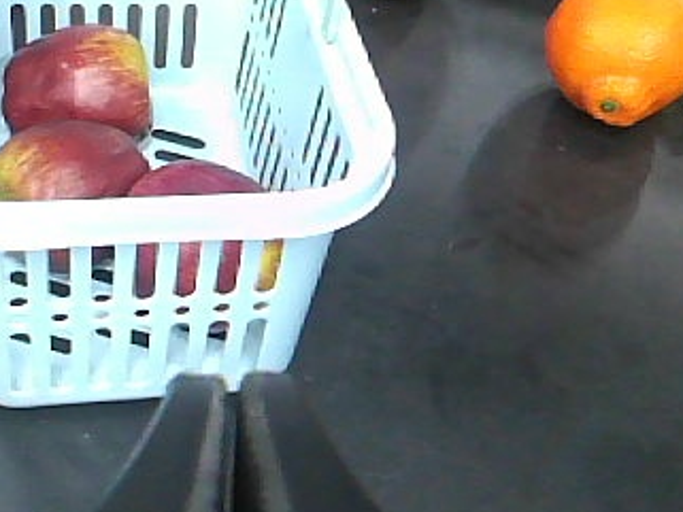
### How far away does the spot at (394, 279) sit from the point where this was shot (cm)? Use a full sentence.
In camera coordinates, the spot at (394, 279) has a depth of 57.2 centimeters.

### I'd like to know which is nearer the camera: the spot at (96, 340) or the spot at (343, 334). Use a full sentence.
Of the spot at (96, 340) and the spot at (343, 334), the lower depth value goes to the spot at (96, 340).

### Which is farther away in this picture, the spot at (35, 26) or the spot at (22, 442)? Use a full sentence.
Of the spot at (35, 26) and the spot at (22, 442), the one with the larger depth is the spot at (35, 26).

